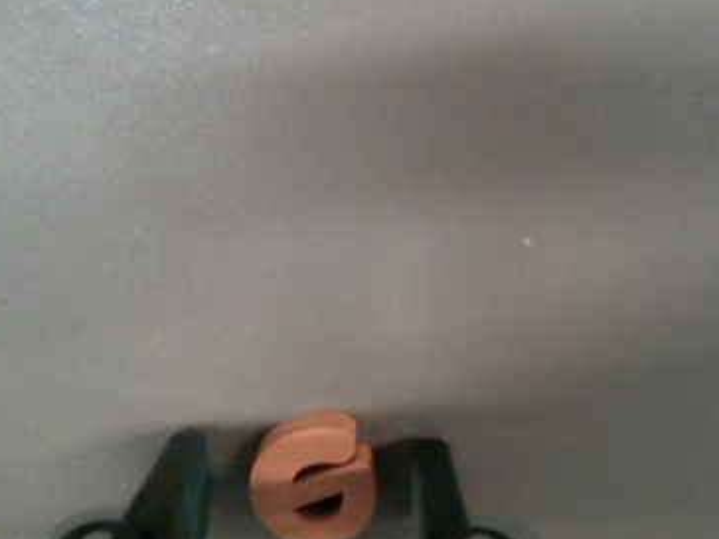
<question>What's the depth of point column 524, row 461 in this frame, in cm?</question>
<answer>15.8 cm</answer>
<question>Is point column 488, row 228 nearer than 30 cm to the camera or not?</question>
<answer>yep</answer>
<question>Compute the depth of point column 174, row 2 in camera coordinates. In cm, please.</question>
<answer>13.7 cm</answer>
<question>Tell me the distance from the camera to point column 433, row 257. In cm, please.</question>
<answer>14.7 cm</answer>
